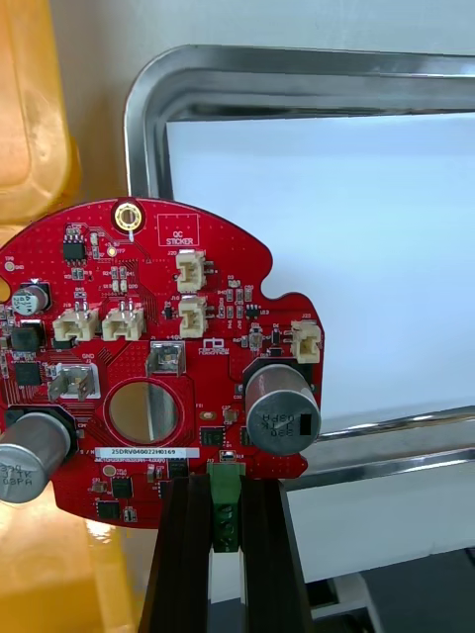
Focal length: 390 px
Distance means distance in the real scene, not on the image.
- What's the straight distance from the spot at (x=46, y=15) over to the spot at (x=385, y=434)?
- 11.9 in
- What's the depth to the spot at (x=353, y=128)?
- 9.3 in
- the spot at (x=387, y=139) further from lens than the spot at (x=46, y=15)
Answer yes or no.
- yes
